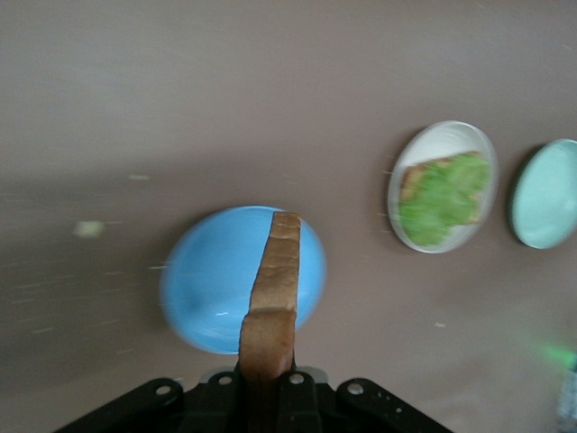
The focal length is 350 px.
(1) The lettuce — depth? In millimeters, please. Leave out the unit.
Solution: 536
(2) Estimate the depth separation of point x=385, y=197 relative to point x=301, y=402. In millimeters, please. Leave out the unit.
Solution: 408
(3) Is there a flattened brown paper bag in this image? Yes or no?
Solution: No
